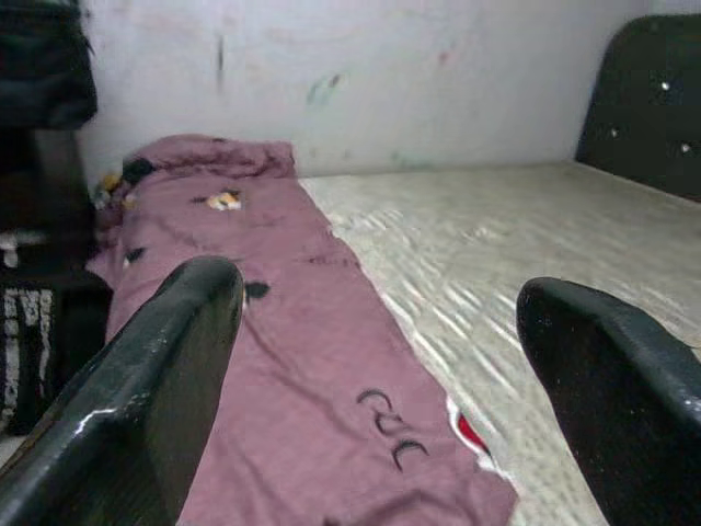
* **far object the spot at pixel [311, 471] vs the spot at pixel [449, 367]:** spot at pixel [449, 367]
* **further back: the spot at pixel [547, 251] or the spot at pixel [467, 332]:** spot at pixel [547, 251]
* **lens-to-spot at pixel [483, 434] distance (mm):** 581
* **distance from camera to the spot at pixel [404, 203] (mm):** 1332
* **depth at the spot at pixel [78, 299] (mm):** 975
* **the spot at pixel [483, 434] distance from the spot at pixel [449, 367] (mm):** 128
